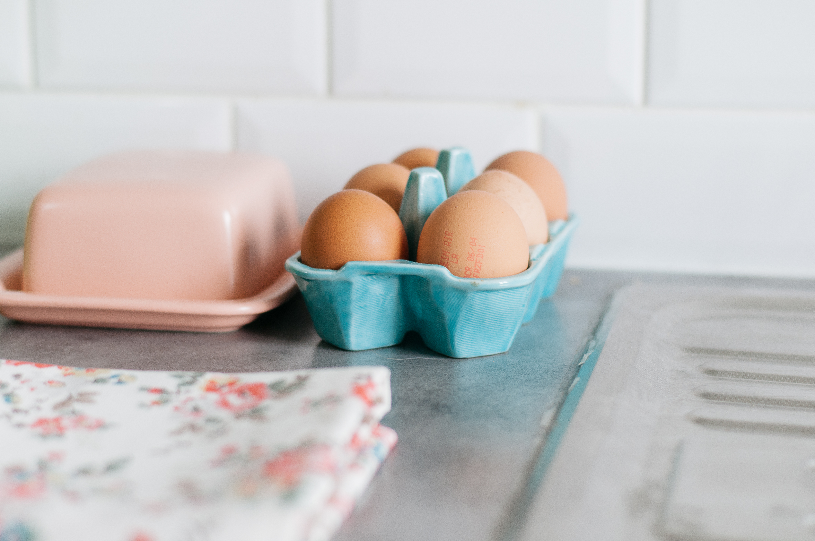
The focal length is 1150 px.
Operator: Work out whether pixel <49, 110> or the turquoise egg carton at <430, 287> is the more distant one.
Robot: Pixel <49, 110> is deeper.
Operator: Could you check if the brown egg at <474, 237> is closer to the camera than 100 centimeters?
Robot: yep
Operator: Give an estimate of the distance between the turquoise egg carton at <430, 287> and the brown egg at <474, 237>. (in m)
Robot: Around 0.028 meters.
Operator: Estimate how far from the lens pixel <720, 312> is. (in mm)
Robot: 576 millimeters, roughly.
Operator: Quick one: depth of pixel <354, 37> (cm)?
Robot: Estimated at 63.8 centimeters.
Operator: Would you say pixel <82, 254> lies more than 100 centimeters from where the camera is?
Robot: nope
